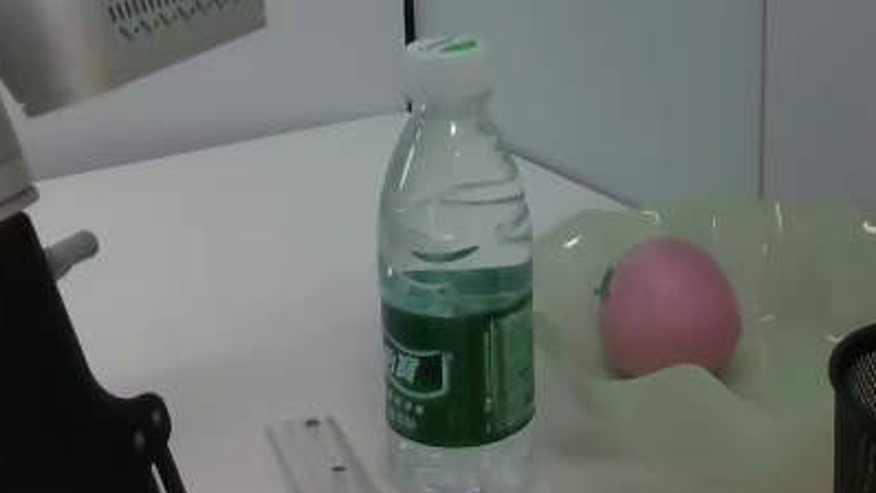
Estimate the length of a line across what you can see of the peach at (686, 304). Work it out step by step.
Actual size ≈ 6.1 cm
Edges: (600, 311), (736, 301)
Size in the image = √((736 - 600)² + (311 - 301)²) = 136 px
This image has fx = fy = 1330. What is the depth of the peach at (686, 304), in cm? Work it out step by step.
Distance from the camera = focal length · actual size / size in the image = 1330 · 6.1 / 136 = 59.7 cm
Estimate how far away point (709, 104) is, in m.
0.75
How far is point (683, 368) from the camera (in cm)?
49.3
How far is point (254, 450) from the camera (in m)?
0.57
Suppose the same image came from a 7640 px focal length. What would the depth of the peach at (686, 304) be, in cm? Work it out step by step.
Distance from the camera = focal length · actual size / size in the image = 7640 · 6.1 / 136 = 342.7 cm
